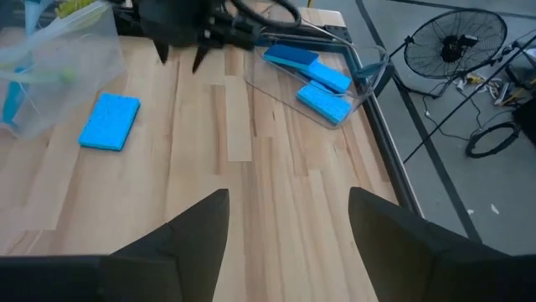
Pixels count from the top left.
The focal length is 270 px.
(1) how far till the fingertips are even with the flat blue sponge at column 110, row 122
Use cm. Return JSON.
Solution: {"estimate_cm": 33.5}
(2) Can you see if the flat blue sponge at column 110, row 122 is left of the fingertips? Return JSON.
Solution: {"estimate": true}
